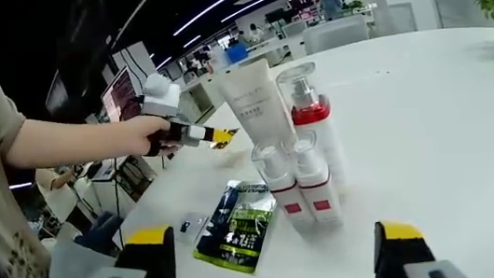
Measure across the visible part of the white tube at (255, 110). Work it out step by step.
True size ~ 5.1 cm
Opposite edges: (238, 119), (282, 99)
Size in the image = sqrt((282 - 238)**2 + (119 - 99)**2) = 48 px
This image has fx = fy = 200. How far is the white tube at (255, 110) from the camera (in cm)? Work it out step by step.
Distance from the camera = focal length * true size / size in the image = 200 * 5.1 / 48 = 21.2 cm
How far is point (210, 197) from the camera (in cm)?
35.2
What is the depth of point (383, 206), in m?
0.19
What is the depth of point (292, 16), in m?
4.07
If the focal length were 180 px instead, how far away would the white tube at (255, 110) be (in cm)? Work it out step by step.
Distance from the camera = focal length * true size / size in the image = 180 * 5.1 / 48 = 19.1 cm
